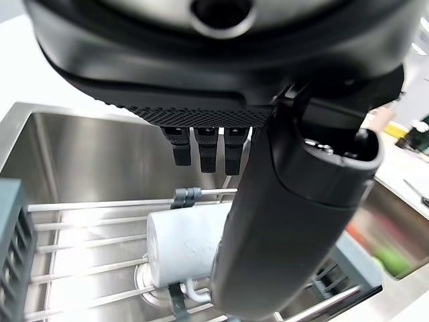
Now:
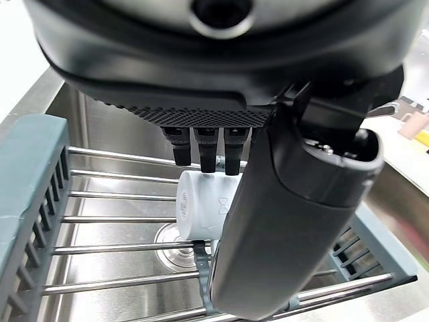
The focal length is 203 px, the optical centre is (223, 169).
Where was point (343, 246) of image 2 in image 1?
hidden
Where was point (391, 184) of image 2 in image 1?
hidden
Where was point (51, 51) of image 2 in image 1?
on the gripper
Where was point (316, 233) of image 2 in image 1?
on the gripper
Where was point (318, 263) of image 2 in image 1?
on the gripper
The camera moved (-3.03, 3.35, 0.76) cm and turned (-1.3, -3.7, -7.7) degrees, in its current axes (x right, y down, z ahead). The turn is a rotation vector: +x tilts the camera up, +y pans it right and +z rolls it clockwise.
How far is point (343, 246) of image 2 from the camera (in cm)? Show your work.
Same point in image 1: hidden, so can't triangulate
Estimated depth ≈ 27.7 cm
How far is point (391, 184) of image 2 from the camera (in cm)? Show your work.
Same point in image 1: hidden, so can't triangulate
Estimated depth ≈ 49.2 cm
